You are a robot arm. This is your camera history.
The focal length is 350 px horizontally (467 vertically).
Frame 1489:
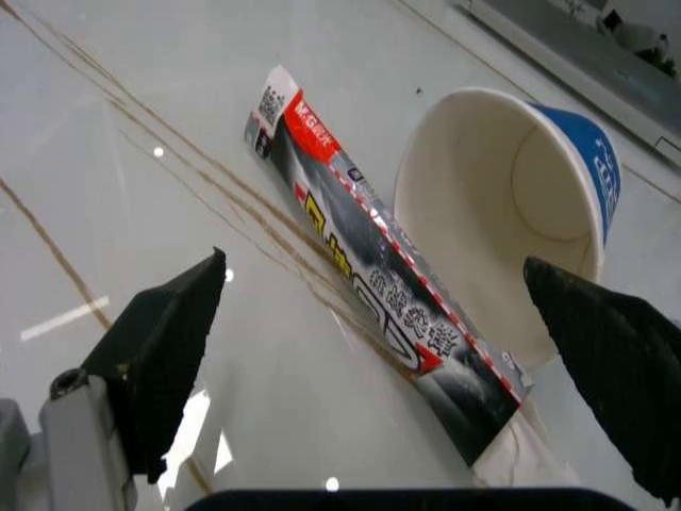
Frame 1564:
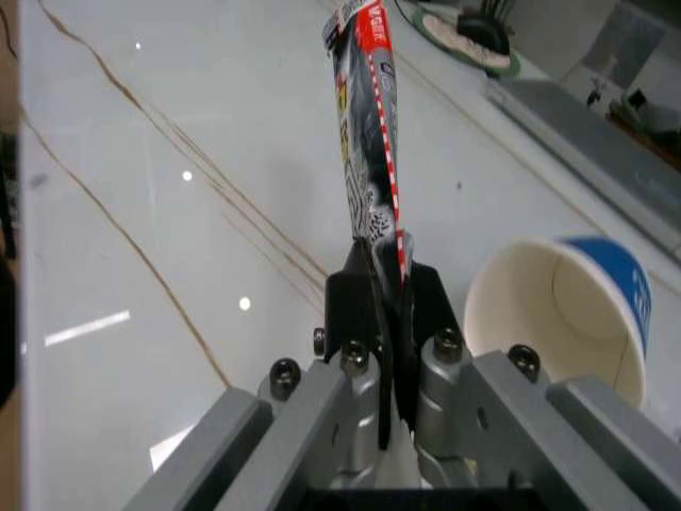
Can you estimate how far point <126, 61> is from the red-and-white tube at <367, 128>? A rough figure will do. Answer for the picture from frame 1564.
Roughly 31 cm in a straight line.
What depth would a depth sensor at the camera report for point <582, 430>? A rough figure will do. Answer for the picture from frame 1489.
16 cm.
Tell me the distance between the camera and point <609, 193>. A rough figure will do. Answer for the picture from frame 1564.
Roughly 40 cm from the viewpoint.
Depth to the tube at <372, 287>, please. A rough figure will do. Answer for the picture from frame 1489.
Close to 15 cm.
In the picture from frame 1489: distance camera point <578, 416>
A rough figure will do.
Depth: 16 cm.
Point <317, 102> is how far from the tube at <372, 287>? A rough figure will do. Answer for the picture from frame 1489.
The distance is about 15 cm.
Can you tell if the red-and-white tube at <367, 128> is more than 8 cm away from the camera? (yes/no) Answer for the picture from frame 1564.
yes
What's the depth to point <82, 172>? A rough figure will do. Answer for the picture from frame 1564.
Depth: 24 cm.
